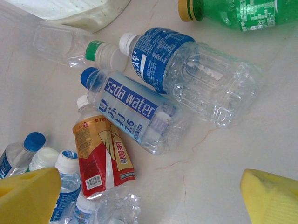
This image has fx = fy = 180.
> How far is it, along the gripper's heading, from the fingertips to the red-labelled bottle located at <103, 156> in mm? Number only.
95
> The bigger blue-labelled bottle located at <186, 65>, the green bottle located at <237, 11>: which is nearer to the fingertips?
bigger blue-labelled bottle
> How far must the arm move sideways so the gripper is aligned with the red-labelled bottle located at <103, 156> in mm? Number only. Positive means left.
54
